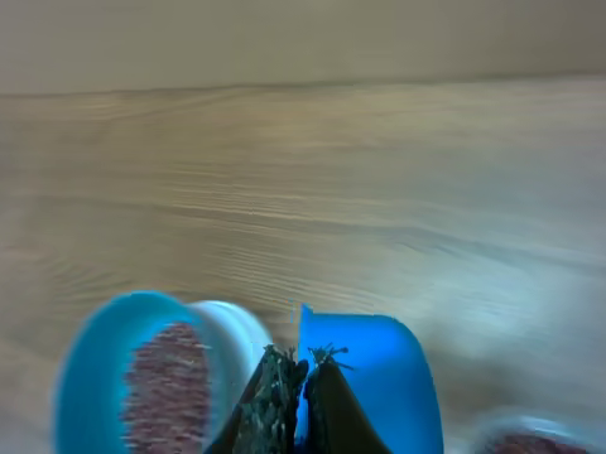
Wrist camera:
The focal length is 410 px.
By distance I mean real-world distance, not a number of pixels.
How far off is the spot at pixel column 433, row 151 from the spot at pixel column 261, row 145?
190 mm
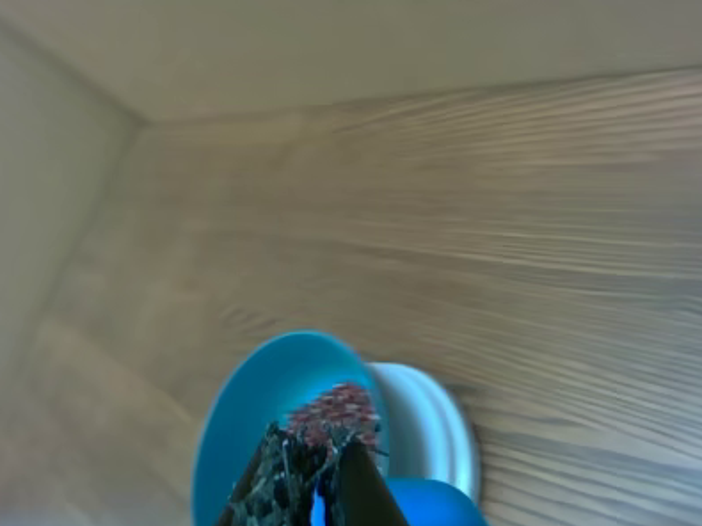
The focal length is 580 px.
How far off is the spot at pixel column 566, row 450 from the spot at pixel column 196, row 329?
432 mm
